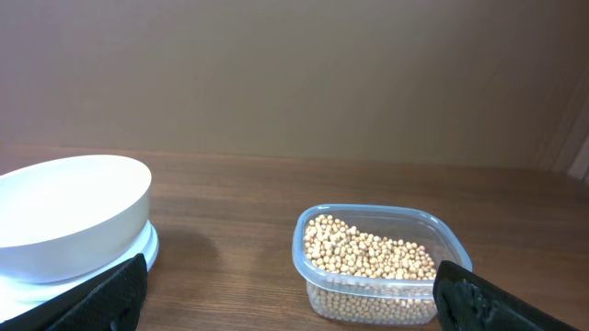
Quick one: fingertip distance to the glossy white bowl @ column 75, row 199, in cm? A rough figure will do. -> about 37 centimetres
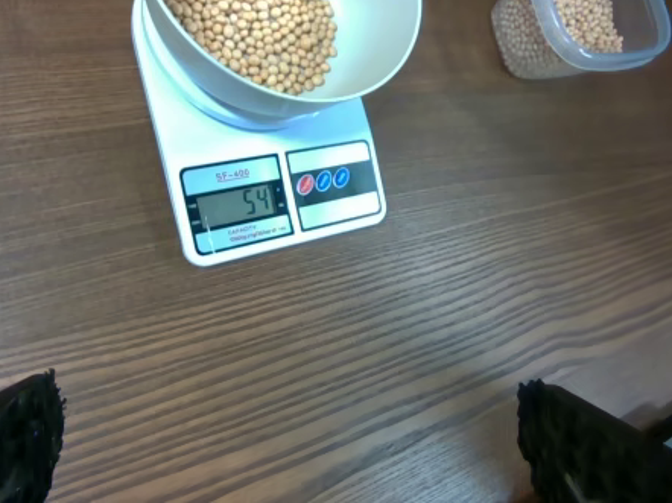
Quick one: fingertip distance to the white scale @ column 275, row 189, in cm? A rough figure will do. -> about 24 centimetres
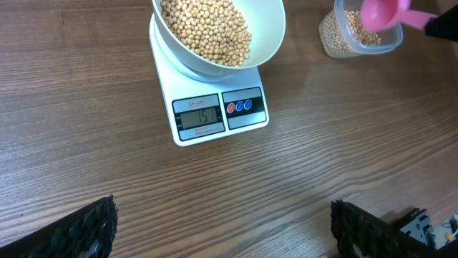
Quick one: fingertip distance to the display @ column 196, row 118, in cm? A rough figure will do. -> about 23 centimetres
